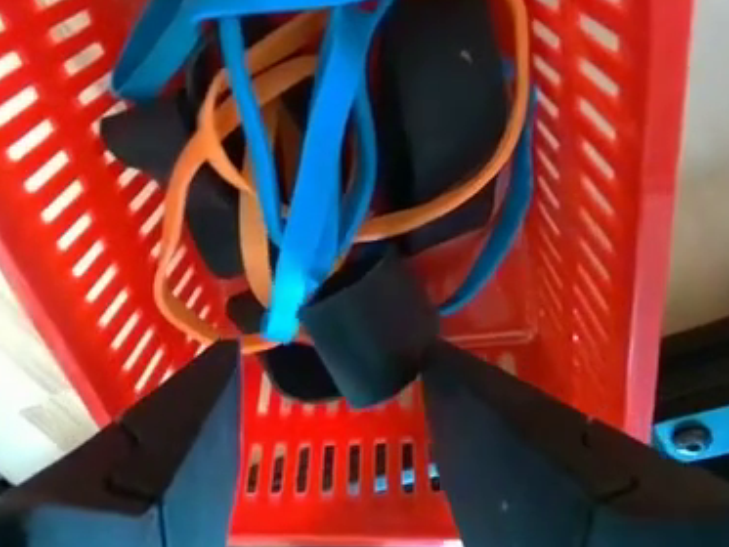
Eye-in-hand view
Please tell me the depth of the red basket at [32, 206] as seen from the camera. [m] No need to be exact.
0.12 m

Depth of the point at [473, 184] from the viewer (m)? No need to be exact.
0.13 m

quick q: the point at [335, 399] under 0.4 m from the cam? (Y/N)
Y

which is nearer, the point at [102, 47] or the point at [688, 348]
the point at [102, 47]

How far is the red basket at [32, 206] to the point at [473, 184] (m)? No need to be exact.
0.09 m

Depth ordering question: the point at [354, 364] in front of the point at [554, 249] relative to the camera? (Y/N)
Y

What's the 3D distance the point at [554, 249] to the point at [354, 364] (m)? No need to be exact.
0.06 m

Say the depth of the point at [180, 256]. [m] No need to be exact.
0.15 m

